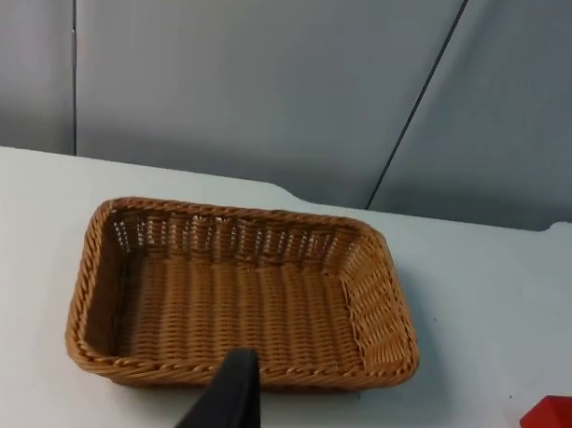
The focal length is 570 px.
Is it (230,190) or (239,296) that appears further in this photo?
(230,190)

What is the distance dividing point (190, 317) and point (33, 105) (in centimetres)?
35.0

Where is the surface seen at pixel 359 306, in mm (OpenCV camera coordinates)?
(77, 96, 595)

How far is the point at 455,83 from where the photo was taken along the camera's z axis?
0.69m

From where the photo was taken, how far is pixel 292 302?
59.3 centimetres

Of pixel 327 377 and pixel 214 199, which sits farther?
pixel 214 199

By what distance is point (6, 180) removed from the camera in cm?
63.8

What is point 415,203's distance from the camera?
829 millimetres

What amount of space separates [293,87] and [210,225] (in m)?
0.21

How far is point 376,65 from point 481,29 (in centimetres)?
12.0

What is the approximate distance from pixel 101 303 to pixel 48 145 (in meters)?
0.34

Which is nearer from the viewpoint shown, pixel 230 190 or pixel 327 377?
pixel 327 377

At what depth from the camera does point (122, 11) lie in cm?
62.2

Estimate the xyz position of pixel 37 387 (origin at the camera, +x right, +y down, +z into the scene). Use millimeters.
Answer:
(-204, 143, 472)

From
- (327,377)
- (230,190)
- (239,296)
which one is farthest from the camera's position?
(230,190)

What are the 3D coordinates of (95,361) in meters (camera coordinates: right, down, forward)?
(-0.142, 0.110, 0.427)

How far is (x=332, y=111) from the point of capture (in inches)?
28.17

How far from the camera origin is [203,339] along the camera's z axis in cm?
53.6

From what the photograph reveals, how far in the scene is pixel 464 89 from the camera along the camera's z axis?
70.0cm

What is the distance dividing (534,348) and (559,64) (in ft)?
1.09

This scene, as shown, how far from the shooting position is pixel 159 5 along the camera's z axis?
61.8 cm

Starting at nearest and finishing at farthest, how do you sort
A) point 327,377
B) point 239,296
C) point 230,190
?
point 327,377 < point 239,296 < point 230,190

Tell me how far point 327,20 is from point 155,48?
0.20m
